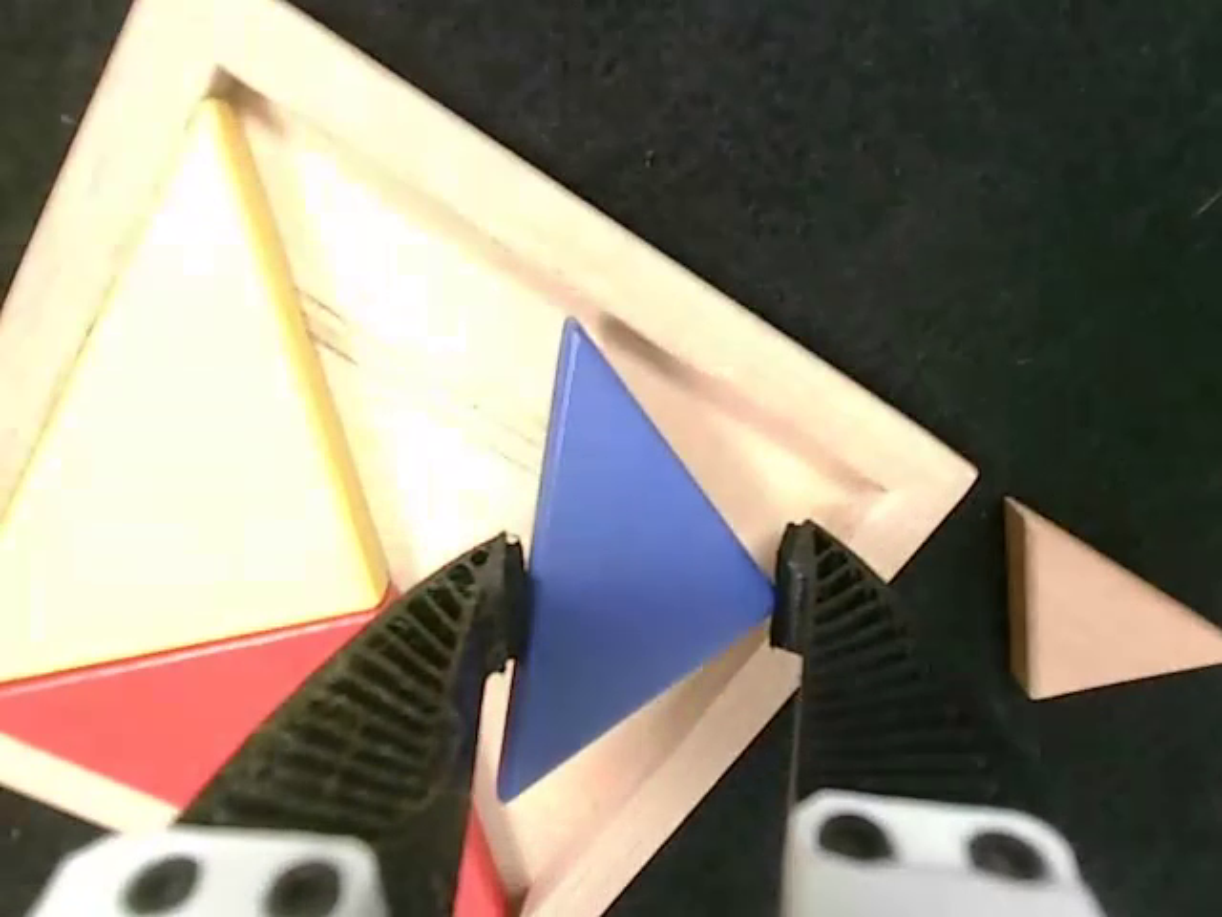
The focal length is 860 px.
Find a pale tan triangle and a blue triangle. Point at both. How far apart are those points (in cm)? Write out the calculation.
Pale tan triangle: pixel (1098, 623), depth ≈ 13.6 cm
Blue triangle: pixel (623, 553), depth ≈ 12.1 cm
Gap in the image plane ≈ 7.6 cm
Depth gap = 13.6 − 12.1 = 1.5 cm
Total distance = √(gap in the image plane² + depth gap²) = √(7.6² + 1.5²) = 7.7 cm
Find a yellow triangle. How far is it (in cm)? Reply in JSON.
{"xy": [172, 497], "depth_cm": 12.4}
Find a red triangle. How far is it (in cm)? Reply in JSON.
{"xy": [172, 707], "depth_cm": 13.2}
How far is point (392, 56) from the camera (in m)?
0.11
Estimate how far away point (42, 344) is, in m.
0.12
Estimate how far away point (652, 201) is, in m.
0.12
